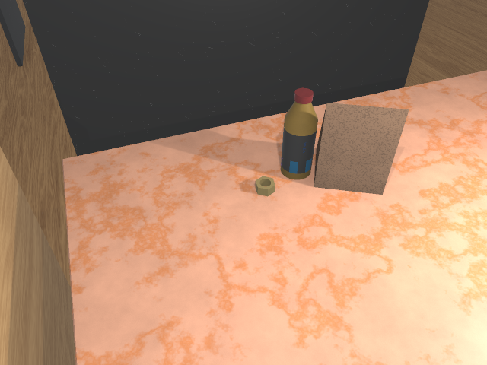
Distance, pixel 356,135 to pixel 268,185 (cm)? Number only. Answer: 18.1
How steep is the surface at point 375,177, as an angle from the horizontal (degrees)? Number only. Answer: 90
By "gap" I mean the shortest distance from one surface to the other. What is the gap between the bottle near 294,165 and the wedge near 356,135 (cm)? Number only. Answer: 0.7
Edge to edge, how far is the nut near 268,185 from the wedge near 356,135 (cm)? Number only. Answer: 7.2
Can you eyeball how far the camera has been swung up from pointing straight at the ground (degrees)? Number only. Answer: 48
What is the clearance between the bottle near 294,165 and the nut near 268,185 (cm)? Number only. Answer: 3.5
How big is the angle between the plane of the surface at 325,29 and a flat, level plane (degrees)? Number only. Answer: 90
